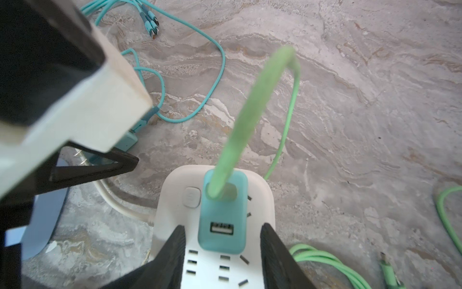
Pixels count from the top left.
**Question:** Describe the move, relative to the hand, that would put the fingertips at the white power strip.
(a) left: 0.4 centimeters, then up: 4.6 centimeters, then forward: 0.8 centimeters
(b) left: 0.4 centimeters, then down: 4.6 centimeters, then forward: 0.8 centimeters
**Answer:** (b) left: 0.4 centimeters, then down: 4.6 centimeters, then forward: 0.8 centimeters

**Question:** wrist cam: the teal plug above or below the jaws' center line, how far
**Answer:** Up: 1.7 centimeters.

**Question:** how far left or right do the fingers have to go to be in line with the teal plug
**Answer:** Right: 0.4 centimeters.

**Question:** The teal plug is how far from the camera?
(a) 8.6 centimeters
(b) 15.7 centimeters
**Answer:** (a) 8.6 centimeters

